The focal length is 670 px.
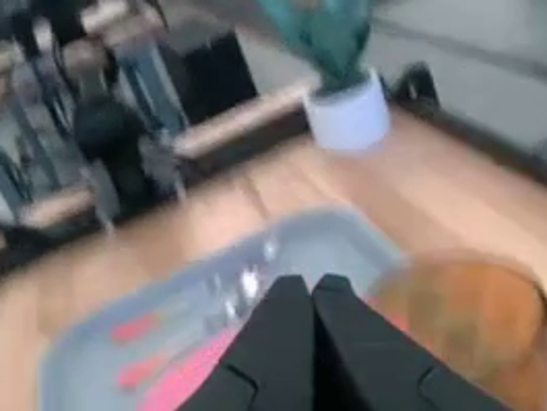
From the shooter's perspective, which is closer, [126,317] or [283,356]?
[283,356]

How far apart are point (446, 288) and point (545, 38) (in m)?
2.762

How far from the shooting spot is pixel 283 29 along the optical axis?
2.636 feet

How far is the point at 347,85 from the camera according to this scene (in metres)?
0.843

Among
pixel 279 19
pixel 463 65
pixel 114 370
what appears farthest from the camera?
pixel 463 65

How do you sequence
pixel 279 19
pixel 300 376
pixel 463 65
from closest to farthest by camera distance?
pixel 300 376
pixel 279 19
pixel 463 65

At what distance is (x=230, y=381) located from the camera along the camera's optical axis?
7.1 cm

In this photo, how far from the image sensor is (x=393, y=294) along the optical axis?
36.3 cm

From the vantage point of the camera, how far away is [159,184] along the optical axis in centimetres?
86.5

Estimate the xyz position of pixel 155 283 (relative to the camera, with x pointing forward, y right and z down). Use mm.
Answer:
(674, -121, 80)

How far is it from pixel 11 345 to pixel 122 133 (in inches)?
11.47

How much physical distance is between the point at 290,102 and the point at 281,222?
275mm

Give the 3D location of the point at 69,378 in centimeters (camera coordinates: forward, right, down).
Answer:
(61.3, -19.3, 16.3)

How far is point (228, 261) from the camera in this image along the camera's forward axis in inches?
26.94

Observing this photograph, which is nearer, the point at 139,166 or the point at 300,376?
the point at 300,376

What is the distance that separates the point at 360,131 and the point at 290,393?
0.761 meters

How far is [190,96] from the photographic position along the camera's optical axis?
1.597 metres

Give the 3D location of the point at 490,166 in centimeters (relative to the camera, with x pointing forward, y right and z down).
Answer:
(69.2, 21.7, -4.0)

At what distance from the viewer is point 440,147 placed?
75.3 centimetres

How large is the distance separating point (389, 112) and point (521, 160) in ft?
0.746

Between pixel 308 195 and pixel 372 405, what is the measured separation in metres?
0.691

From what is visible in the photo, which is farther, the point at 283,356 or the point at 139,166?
the point at 139,166

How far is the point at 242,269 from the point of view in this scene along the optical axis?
675mm
